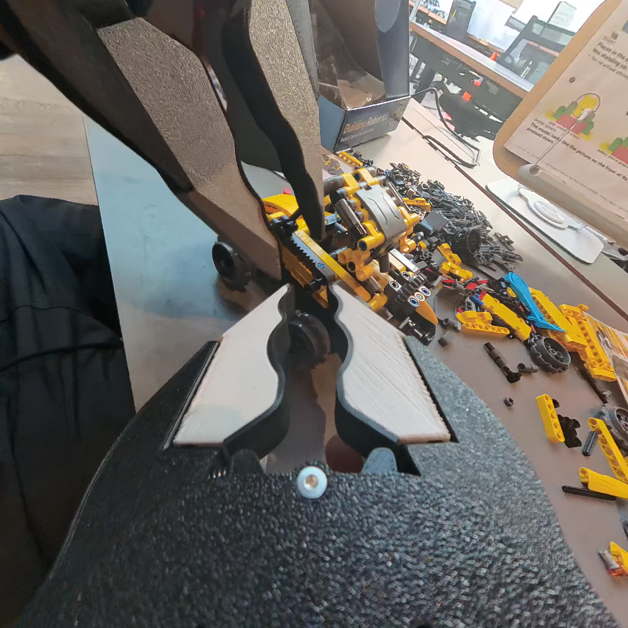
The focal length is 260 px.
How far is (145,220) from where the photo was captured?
21.9cm

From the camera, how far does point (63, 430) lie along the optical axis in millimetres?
208

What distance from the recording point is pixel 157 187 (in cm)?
24.6

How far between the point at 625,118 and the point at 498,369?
0.418 metres

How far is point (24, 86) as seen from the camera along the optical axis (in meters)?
1.352

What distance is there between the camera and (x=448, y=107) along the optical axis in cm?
208.6

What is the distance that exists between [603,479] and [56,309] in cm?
49.4

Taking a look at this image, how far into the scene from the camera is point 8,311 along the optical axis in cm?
23.6

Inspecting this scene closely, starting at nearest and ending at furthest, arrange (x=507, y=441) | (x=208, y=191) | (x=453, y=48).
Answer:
(x=507, y=441) → (x=208, y=191) → (x=453, y=48)

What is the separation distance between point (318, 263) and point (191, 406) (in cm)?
11.8

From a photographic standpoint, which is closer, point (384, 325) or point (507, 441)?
point (507, 441)

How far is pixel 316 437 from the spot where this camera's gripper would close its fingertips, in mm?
91

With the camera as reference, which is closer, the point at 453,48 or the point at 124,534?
the point at 124,534

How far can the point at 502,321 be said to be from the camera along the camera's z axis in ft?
0.903

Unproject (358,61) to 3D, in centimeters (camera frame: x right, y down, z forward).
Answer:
(7.1, -40.3, 42.0)

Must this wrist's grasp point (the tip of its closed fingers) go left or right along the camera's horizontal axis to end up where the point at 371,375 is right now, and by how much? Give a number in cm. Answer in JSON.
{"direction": "right", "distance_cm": 1.8}

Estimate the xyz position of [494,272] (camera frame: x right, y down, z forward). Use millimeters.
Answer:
(231, -53, 339)

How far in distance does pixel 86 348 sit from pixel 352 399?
28.9 centimetres

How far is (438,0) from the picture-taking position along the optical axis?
3874 mm

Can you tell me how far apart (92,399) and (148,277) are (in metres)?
0.130

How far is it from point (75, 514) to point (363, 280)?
27.1 cm

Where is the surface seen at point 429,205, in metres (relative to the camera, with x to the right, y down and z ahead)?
(0.161, -0.150, 0.365)

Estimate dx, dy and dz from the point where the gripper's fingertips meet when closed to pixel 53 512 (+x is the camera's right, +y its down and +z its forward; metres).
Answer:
(-0.186, 0.156, 0.036)

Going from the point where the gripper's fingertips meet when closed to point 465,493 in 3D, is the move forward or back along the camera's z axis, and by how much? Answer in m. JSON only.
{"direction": "back", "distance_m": 0.099}

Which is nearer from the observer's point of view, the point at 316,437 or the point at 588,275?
the point at 316,437

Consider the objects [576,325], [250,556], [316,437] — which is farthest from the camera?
[576,325]

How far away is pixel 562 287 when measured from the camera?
373 millimetres
